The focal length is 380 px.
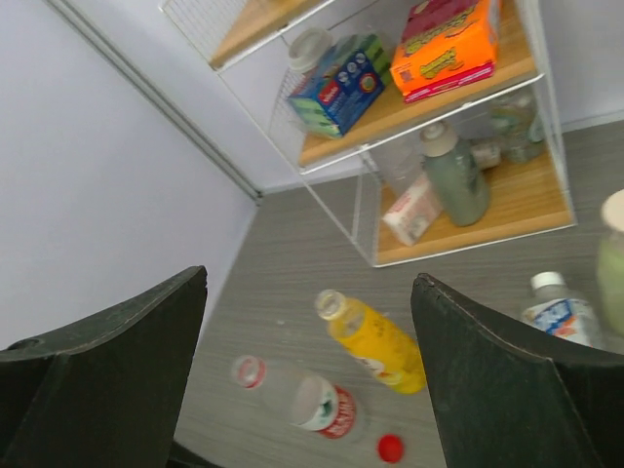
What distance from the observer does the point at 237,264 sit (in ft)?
2.953

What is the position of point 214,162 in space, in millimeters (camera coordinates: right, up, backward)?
(-252, 181, -968)

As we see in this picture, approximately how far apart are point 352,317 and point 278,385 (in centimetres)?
10.5

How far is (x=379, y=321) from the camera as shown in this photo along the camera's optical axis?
1.394 ft

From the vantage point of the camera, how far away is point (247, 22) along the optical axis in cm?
41.6

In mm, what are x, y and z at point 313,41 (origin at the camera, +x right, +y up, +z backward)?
(0, 263, -521)

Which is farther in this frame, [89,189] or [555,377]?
[89,189]

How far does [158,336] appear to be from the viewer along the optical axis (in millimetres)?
105

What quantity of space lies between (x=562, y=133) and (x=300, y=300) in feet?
1.710

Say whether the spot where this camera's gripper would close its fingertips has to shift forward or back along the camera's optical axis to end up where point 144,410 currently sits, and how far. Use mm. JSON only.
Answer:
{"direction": "back", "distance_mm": 52}

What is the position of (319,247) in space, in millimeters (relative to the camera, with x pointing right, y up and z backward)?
(12, -27, -773)

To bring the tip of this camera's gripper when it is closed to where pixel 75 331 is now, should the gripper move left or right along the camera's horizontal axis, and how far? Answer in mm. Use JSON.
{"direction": "left", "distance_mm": 50}

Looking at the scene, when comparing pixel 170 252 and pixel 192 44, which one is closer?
pixel 192 44

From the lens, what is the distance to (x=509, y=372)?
0.074m

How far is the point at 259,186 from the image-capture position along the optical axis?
1.048 metres

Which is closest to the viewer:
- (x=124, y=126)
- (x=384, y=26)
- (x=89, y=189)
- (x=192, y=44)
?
(x=192, y=44)

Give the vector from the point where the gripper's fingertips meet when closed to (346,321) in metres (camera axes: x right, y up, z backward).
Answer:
(0.037, -0.073, -0.247)

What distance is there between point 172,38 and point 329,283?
557 mm

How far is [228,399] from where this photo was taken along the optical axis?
0.677 meters

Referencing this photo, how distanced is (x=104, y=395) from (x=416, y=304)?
0.102 metres

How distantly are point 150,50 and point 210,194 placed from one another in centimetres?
34.0

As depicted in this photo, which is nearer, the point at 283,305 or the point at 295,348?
the point at 295,348

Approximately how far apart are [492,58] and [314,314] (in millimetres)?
471

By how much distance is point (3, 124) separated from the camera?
635mm

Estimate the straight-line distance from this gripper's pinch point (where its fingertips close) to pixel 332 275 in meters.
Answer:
0.562

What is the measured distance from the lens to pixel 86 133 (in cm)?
73.8

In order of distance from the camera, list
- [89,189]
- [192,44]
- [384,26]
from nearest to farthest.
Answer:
[192,44]
[384,26]
[89,189]
